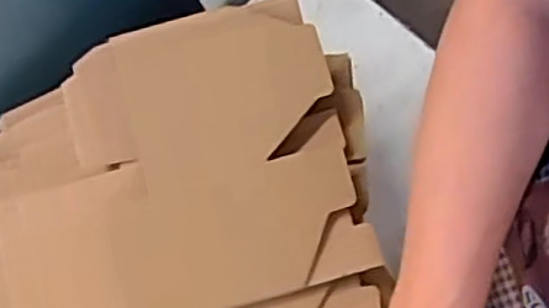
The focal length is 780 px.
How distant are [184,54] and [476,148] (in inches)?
8.47

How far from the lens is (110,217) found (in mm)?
520

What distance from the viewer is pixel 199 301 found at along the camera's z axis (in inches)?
20.10

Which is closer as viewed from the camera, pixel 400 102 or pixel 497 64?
pixel 497 64

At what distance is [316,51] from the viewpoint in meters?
0.540

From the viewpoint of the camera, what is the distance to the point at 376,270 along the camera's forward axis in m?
0.520

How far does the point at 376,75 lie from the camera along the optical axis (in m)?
0.630

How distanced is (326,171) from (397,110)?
0.390ft

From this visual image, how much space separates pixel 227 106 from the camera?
1.746ft

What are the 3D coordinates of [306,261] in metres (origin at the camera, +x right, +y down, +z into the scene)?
(0.021, 0.072, 0.516)

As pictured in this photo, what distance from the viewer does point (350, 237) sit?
519 millimetres

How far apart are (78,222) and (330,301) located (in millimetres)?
178

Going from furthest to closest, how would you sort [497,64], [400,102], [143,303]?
[400,102]
[143,303]
[497,64]

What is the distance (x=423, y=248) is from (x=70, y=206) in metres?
0.242

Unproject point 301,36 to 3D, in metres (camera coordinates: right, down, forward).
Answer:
(0.018, -0.081, 0.538)

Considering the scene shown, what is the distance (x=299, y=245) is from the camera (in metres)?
0.517

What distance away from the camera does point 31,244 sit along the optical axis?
51.3cm

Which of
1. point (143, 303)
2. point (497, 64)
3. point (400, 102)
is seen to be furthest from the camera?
point (400, 102)

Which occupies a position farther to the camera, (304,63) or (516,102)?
(304,63)

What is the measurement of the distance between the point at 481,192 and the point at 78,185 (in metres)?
0.272

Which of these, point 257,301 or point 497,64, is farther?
point 257,301

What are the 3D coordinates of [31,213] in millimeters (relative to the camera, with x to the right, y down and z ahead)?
(-166, 41, 523)

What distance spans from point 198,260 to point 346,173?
0.116 meters
